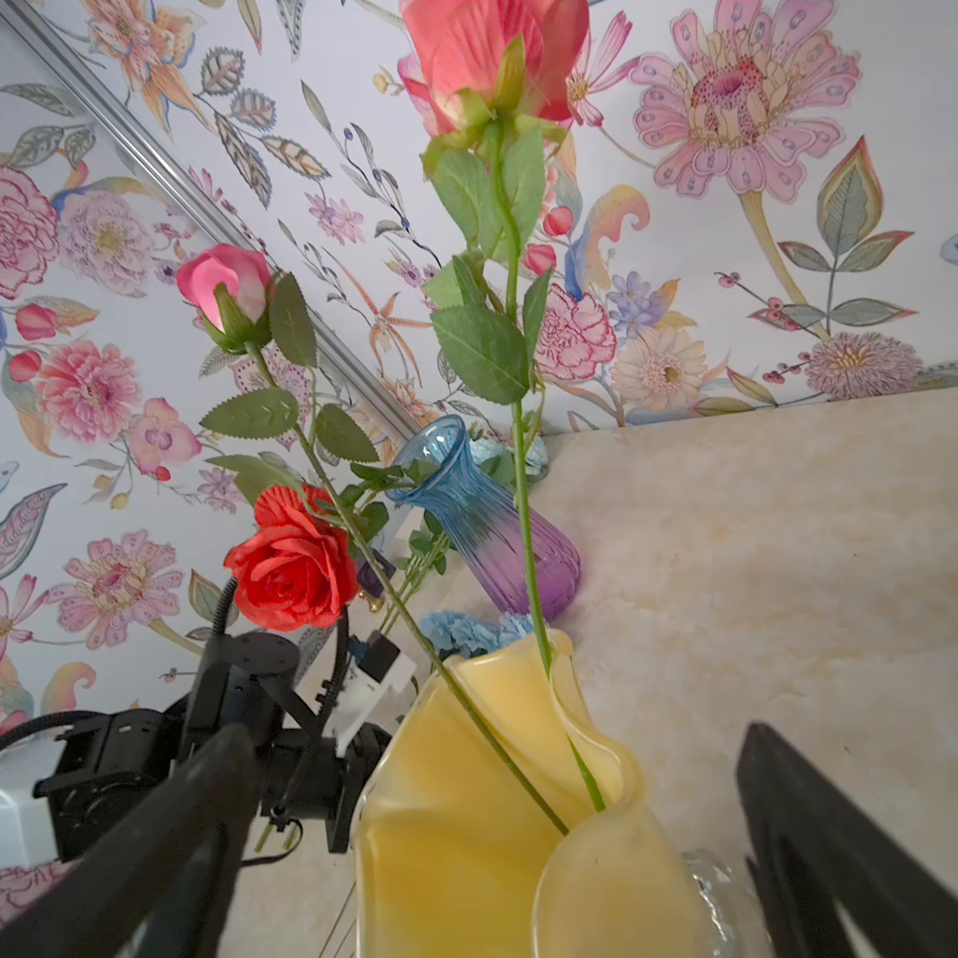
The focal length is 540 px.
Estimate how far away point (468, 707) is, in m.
0.283
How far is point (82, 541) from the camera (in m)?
0.732
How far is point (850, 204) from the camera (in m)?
0.405
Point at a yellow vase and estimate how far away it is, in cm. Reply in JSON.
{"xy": [477, 883], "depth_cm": 26.4}
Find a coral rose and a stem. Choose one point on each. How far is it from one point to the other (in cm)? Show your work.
Coral rose: pixel (290, 567), depth ≈ 32.3 cm
Stem: pixel (754, 207), depth ≈ 44.1 cm
Gap across the image ≈ 42.2 cm
Depth gap = 44.1 - 32.3 = 11.8 cm
Straight-line distance = √(gap across the image² + depth gap²) = √(42.2² + 11.8²) = 43.8 cm
